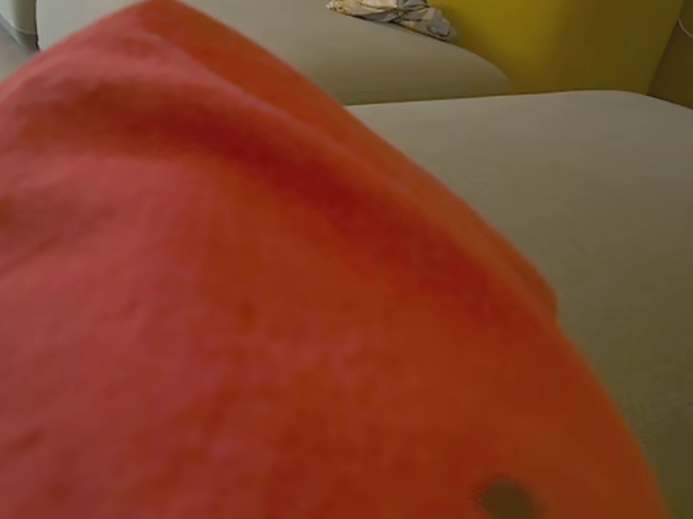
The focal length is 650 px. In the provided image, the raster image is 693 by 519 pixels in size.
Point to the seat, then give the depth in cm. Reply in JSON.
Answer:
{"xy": [662, 233], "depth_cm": 55.7}

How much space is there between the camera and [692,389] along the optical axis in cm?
42.2

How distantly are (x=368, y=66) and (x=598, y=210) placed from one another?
0.46m

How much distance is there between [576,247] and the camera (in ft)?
1.68

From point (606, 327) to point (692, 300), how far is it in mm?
97

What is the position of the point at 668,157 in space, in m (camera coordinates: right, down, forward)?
(0.354, -0.113, 0.723)

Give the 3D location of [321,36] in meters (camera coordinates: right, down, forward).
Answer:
(-0.038, -0.345, 0.982)

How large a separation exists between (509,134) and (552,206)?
180mm

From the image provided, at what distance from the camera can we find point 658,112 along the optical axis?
91.0 centimetres

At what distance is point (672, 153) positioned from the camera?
29.24 inches

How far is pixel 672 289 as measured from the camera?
1.594ft

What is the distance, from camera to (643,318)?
447 mm

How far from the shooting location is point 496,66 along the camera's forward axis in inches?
44.27

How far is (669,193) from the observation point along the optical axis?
631 millimetres

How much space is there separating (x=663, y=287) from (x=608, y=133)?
0.35 metres
